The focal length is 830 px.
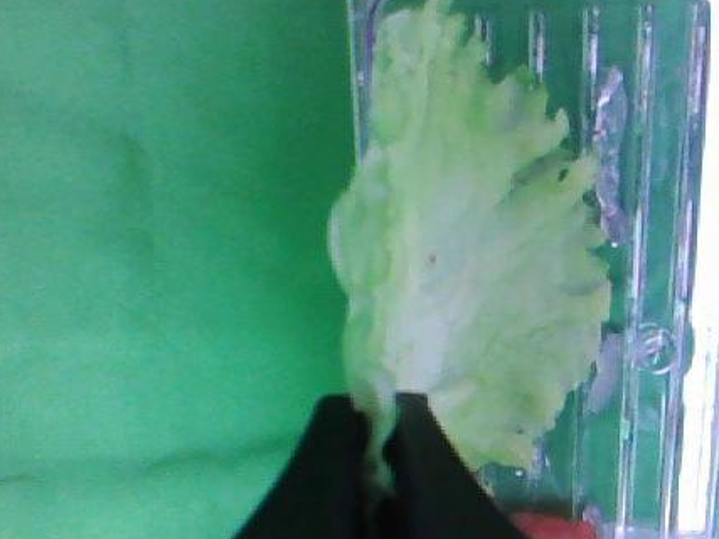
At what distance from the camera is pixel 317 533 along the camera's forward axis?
82 mm

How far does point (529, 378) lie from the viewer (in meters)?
0.183

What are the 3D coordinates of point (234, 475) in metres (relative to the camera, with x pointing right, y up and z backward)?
(-0.029, -0.048, -0.196)

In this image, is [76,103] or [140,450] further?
[140,450]

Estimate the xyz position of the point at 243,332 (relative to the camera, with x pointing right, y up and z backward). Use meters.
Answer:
(-0.026, -0.014, -0.184)

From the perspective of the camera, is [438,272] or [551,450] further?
[551,450]

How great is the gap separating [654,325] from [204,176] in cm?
10.6

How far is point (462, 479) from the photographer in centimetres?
9.3

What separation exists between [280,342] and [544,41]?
8.5 centimetres

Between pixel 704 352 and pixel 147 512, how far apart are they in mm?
134

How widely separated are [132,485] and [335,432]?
108 millimetres

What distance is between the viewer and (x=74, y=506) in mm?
197

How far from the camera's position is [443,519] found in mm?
85

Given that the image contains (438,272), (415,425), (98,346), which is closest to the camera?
(415,425)

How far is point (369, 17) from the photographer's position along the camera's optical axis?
163 mm

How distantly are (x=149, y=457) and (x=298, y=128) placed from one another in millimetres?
84

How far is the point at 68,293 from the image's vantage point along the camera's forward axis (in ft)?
0.588

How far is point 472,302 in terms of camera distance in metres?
0.167

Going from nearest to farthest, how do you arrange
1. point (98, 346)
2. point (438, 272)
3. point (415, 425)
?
point (415, 425), point (438, 272), point (98, 346)

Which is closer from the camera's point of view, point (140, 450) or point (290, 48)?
point (290, 48)

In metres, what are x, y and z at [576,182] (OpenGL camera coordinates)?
(0.045, 0.018, -0.172)

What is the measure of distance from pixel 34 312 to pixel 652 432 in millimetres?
143

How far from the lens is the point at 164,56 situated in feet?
0.536
